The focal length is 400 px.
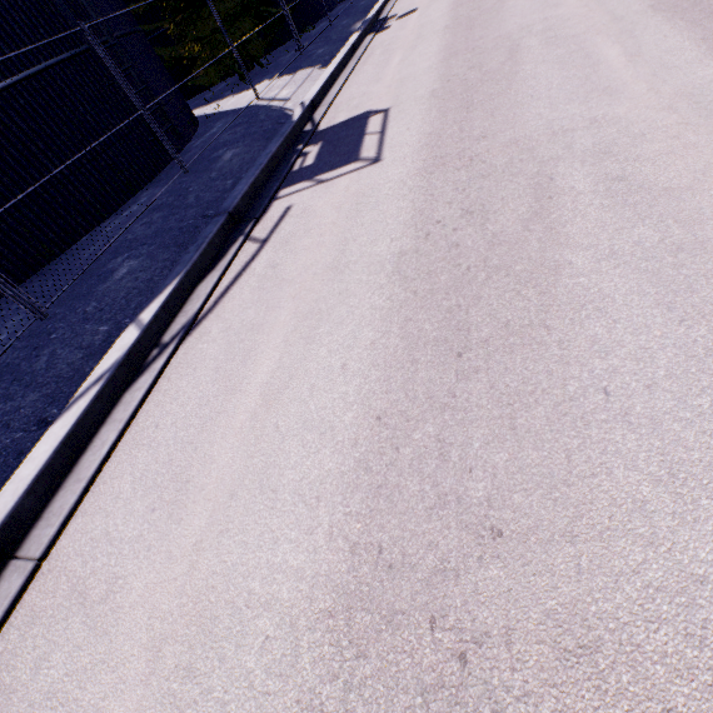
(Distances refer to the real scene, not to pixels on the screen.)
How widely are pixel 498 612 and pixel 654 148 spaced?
13.7 feet

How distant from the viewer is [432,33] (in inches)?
413

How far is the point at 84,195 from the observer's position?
9.90 m

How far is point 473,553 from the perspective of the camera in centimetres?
204

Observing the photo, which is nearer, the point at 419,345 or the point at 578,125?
the point at 419,345

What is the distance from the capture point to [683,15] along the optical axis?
5.23 metres

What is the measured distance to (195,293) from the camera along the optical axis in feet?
17.6

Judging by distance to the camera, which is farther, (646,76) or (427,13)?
(427,13)

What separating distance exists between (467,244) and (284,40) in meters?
25.9

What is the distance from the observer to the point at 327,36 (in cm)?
1813

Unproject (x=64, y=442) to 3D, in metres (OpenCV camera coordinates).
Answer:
(-2.75, 0.81, 3.87)

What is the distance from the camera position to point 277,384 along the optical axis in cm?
356

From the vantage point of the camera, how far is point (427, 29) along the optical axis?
11044 mm

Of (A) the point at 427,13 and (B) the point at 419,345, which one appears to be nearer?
(B) the point at 419,345

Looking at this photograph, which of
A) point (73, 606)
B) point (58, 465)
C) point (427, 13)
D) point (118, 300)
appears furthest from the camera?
point (427, 13)

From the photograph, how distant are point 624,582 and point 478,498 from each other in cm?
73

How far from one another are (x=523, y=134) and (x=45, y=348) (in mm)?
7306

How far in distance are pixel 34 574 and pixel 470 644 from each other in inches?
132

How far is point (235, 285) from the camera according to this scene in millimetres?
5193

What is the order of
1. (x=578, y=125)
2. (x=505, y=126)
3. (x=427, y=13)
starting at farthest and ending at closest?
(x=427, y=13) > (x=505, y=126) > (x=578, y=125)

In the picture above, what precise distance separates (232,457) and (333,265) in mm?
2377

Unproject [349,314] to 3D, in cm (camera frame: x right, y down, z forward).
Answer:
(-6, -40, 381)

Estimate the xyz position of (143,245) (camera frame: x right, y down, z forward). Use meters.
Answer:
(-4.01, -2.09, 7.70)
